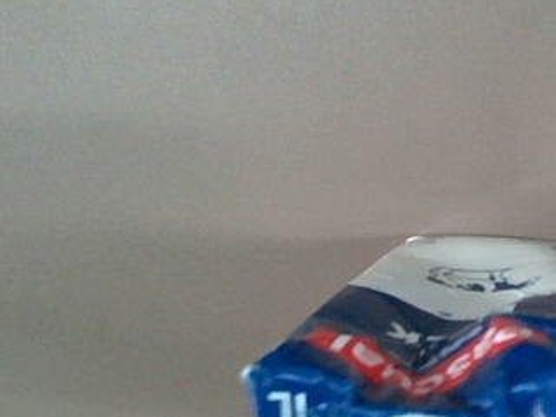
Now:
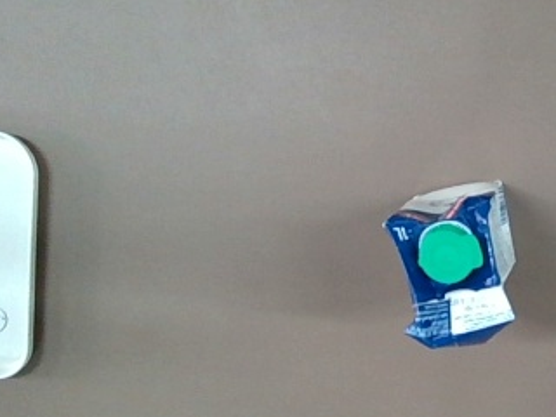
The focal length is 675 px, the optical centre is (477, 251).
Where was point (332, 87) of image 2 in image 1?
[226, 38]
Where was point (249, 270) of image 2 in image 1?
[101, 369]
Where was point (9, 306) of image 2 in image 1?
out of view
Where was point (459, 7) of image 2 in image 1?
out of view
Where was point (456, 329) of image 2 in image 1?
out of view
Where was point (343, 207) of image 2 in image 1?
[260, 264]
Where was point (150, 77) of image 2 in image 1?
out of view
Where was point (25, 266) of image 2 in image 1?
out of view
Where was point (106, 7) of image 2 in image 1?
out of view
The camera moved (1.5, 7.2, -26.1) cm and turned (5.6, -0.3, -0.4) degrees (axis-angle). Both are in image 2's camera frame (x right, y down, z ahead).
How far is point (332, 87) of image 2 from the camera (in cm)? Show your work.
Match in image 1: (226, 38)
Lens distortion: small
Corrected for the turn = (226, 38) rotated by (-5.6, 0.3, 0.4) degrees = (238, 107)
Shift in x = 238 - 332 = -94 px
Pixels from centre = 238 - 477 = -239 px
Depth = (focal length · move right - pixels from centre · move ahead) / shift = (675 · 1.5 - (-239) · (-26.1)) / (-94) = (1012.5 - 6237.9) / (-94) = -5225.4 / (-94) = 55.6 cm
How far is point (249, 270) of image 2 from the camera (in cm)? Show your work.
Match in image 1: (101, 369)
Lens distortion: small
Corrected for the turn = (101, 369) rotated by (-5.6, 0.3, 0.4) degrees = (96, 435)
Shift in y = 435 - 270 = 165 px
Pixels from centre = 435 - 251 = 184 px
Depth = (focal length · move down - pixels from centre · move ahead) / shift = (675 · 7.2 - 184 · (-26.1)) / 165 = (4860 - (-4802.4)) / 165 = 9662.4 / 165 = 58.6 cm
